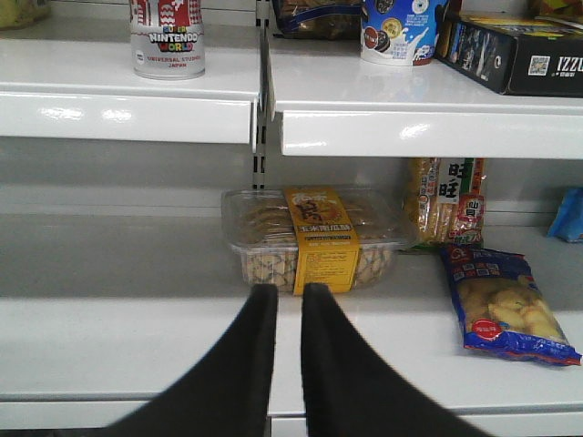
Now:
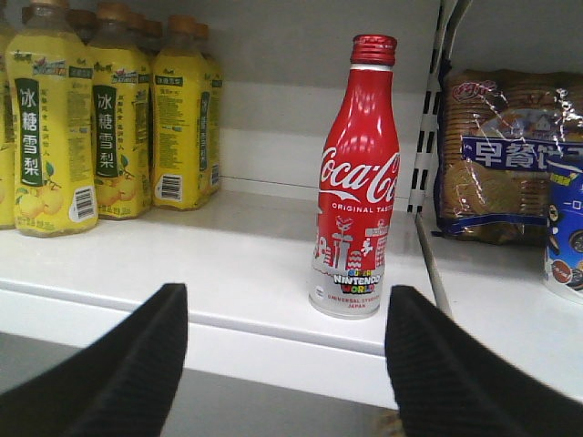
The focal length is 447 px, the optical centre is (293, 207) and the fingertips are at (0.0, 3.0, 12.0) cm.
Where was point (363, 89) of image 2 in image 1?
out of view
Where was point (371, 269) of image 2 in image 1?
[185, 25]
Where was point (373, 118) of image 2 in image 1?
out of view
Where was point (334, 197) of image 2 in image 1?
out of view
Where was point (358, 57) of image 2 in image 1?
out of view
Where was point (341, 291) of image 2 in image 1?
[159, 50]
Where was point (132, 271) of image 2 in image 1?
out of view
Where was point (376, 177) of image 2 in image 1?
out of view
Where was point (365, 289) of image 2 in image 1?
[183, 46]
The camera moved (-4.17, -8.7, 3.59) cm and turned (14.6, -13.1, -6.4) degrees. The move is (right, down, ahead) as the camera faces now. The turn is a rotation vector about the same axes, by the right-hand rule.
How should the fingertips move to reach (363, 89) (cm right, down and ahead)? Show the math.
Match in image 1: out of view, so can't triangulate
Depth ~ 27.8 cm
Right of the camera = (x - centre x) * depth / focal length = (363 - 293) * 27.8 / 447 = 4.4 cm
Down from the camera = (y - centre y) * depth / focal length = (89 - 207) * 27.8 / 447 = -7.3 cm
From the fingertips = (right, down, depth) - fingertips = (4.4, -7.3, 27.8) - (0.0, 3.0, 12.0) = (4.4, -10.3, 15.8) cm
Would the fingertips close on that exact spot? no
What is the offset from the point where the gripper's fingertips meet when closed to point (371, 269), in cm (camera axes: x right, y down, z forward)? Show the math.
Match in image 1: (185, 25)
Lens distortion: small
Without the rotation = (185, 25) rotated by (-14.6, 13.1, 6.4) degrees = (306, 146)
Disparity in y = 146 - 269 = -123 px
Pixels from centre = 146 - 207 = -61 px
Depth = (focal length * move down - pixels from centre * move ahead) / disparity = (447 * (-8.7) - (-61) * 3.59) / (-123) = (-3888.9 - (-218.99)) / (-123) = -3669.91 / (-123) = 29.8 cm
Right of the camera = (x - centre x) * depth / focal length = (371 - 293) * 29.8 / 447 = 5.2 cm
Down from the camera = (y - centre y) * depth / focal length = (269 - 207) * 29.8 / 447 = 4.1 cm
From the fingertips = (right, down, depth) - fingertips = (5.2, 4.1, 29.8) - (0.0, 3.0, 12.0) = (5.2, 1.1, 17.8) cm
Would the fingertips close on that exact spot? no
